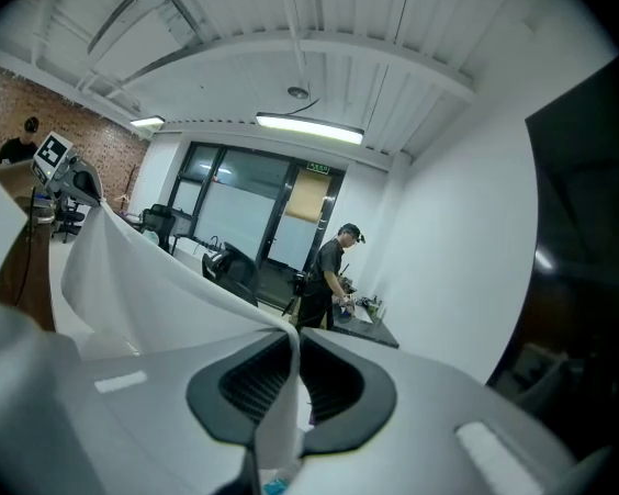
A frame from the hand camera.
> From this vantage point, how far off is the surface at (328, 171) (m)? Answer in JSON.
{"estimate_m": 2.429}
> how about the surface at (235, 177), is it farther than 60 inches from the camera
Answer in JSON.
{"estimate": true}
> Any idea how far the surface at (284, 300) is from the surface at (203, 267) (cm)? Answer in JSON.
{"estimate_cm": 219.6}
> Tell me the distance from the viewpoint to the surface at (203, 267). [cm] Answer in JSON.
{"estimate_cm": 81.0}
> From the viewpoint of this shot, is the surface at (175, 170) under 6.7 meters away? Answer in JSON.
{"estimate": true}
